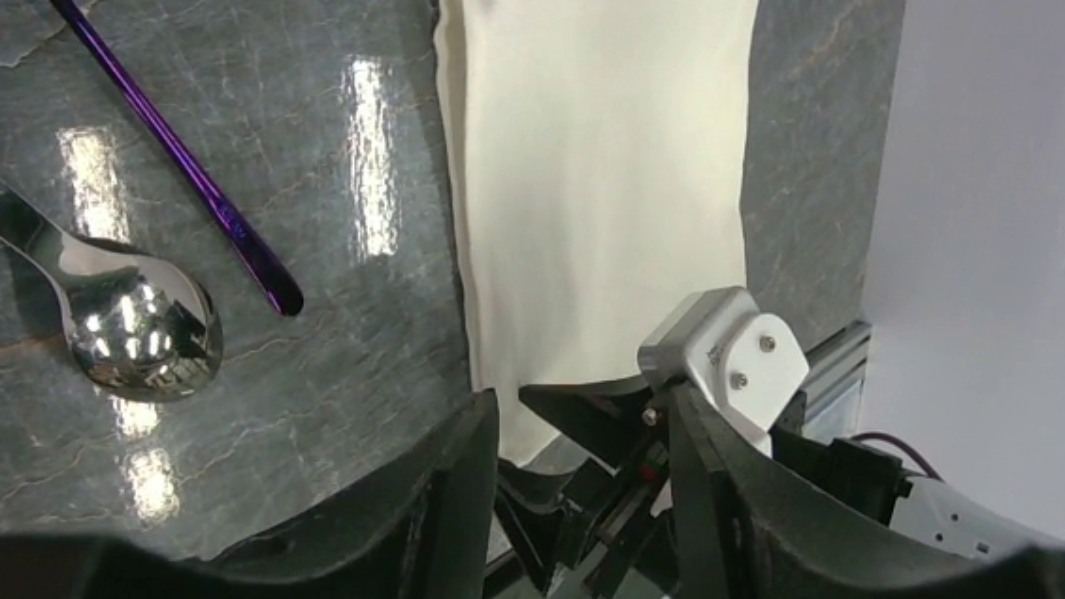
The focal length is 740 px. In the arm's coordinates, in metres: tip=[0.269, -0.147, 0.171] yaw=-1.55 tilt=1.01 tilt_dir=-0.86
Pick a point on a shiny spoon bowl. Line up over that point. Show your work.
Shiny spoon bowl: pixel (140, 323)
Where the gripper would land: (205, 269)
Offset right in the image ≈ -0.027 m
Offset up in the image ≈ -0.008 m
Image right, in the arm's axes = (cos(yaw), sin(yaw)) = (cos(-1.55), sin(-1.55)) = (0.021, -1.000)
Image up, in the arm's axes = (-sin(yaw), cos(yaw)) = (1.000, 0.021)
Move = offset right * image right + offset up * image up = -0.027 * (0.021, -1.000) + (-0.008) * (1.000, 0.021) = (-0.009, 0.027) m
Target = tip + move = (0.269, -0.147) + (-0.009, 0.027) = (0.260, -0.120) m
Length of the move = sqrt((-0.009)^2 + 0.027^2) = 0.028 m
Lined up before moving (within 0.02 m)? 0.028 >= 0.02, so no
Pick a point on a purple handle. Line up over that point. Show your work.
Purple handle: pixel (283, 294)
Where the gripper would land: (205, 269)
Offset right in the image ≈ 0.025 m
Offset up in the image ≈ -0.015 m
Image right, in the arm's axes = (cos(yaw), sin(yaw)) = (cos(-1.55), sin(-1.55)) = (0.021, -1.000)
Image up, in the arm's axes = (-sin(yaw), cos(yaw)) = (1.000, 0.021)
Move = offset right * image right + offset up * image up = 0.025 * (0.021, -1.000) + (-0.015) * (1.000, 0.021) = (-0.014, -0.025) m
Target = tip + move = (0.269, -0.147) + (-0.014, -0.025) = (0.255, -0.172) m
Length of the move = sqrt((-0.014)^2 + (-0.025)^2) = 0.029 m
Lined up before moving (within 0.02 m)? 0.029 >= 0.02, so no
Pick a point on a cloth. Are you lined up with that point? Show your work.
Cloth: pixel (592, 68)
Where the gripper would land: (205, 269)
Offset right in the image ≈ 0.199 m
Offset up in the image ≈ 0.065 m
Image right, in the arm's axes = (cos(yaw), sin(yaw)) = (cos(-1.55), sin(-1.55)) = (0.021, -1.000)
Image up, in the arm's axes = (-sin(yaw), cos(yaw)) = (1.000, 0.021)
Move = offset right * image right + offset up * image up = 0.199 * (0.021, -1.000) + 0.065 * (1.000, 0.021) = (0.069, -0.198) m
Target = tip + move = (0.269, -0.147) + (0.069, -0.198) = (0.338, -0.345) m
Length of the move = sqrt(0.069^2 + (-0.198)^2) = 0.210 m
Lined up (within 0.02 m)? 0.210 >= 0.02, so no
